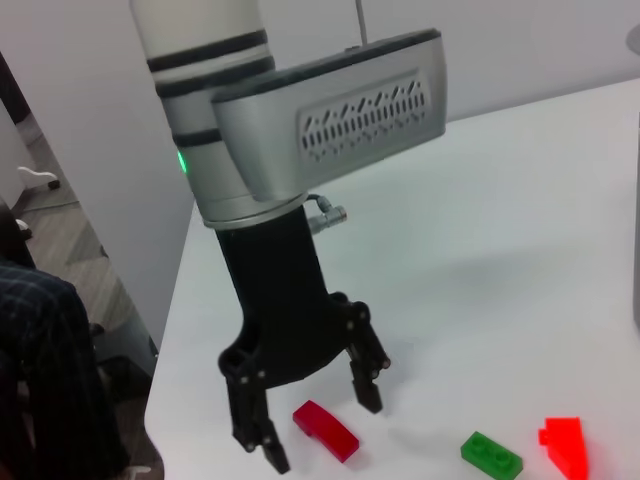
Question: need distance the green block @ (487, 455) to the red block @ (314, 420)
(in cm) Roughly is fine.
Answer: ~11 cm

